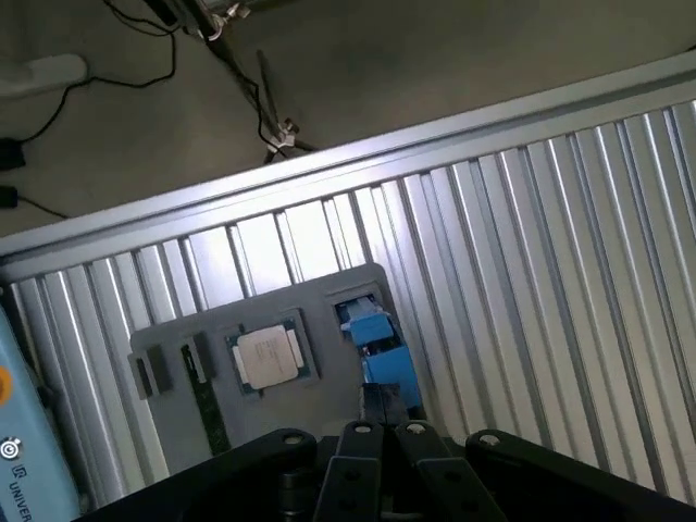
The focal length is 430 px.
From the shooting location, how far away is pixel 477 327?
0.337 meters

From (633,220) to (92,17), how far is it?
141.5cm

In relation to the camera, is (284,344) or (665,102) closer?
(284,344)

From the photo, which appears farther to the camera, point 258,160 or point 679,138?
point 258,160

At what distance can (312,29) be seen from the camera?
45.84 inches

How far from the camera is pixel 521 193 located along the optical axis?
33.7 cm

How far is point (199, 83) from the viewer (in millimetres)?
1171

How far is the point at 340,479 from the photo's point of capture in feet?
0.270

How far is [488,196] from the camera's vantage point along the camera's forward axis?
33.8 cm

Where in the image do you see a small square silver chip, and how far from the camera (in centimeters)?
[266,357], 31.6 centimeters

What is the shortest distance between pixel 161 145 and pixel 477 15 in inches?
37.11

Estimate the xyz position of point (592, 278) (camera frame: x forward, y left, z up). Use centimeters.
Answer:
(33.7, -19.4, -1.0)

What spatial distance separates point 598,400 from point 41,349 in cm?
44.5

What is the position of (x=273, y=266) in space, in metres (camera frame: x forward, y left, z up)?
(0.337, 0.058, -0.001)

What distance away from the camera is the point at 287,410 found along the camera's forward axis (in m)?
0.332

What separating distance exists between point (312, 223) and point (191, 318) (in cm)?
11.9

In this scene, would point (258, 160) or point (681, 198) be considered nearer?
point (681, 198)

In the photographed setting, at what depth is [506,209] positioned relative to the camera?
33.7 centimetres
